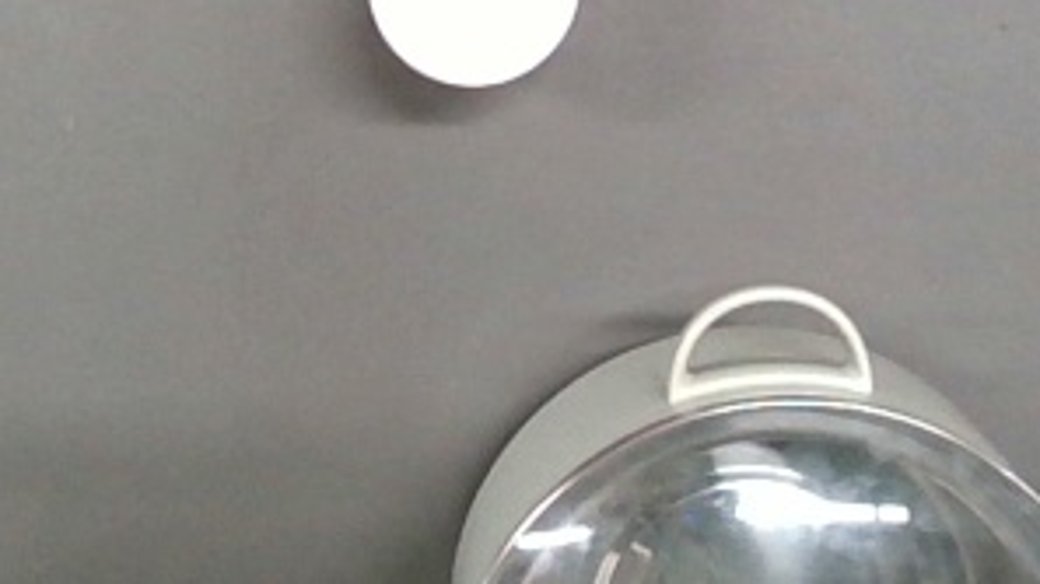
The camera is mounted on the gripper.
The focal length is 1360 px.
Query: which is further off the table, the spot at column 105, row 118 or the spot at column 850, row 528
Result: The spot at column 850, row 528 is higher.
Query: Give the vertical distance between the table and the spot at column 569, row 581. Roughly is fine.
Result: It's 6 cm up.
